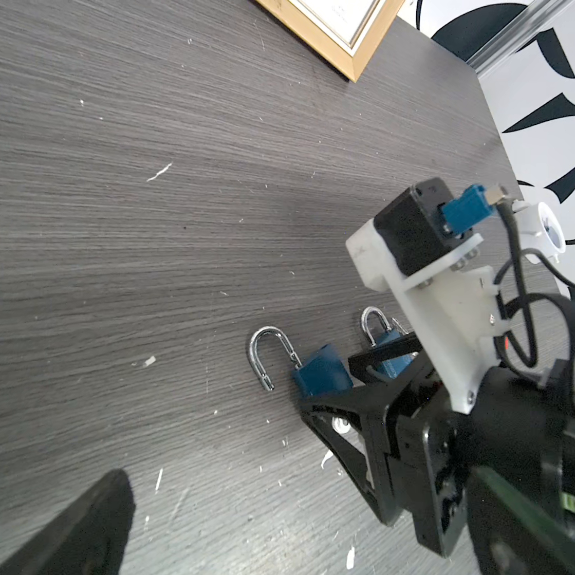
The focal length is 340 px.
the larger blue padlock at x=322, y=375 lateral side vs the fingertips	Right.
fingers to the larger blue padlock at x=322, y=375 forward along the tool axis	12.5 centimetres.
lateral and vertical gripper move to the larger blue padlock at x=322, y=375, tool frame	Right 2.1 centimetres and down 6.3 centimetres.
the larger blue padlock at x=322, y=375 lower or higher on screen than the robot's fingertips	Higher.
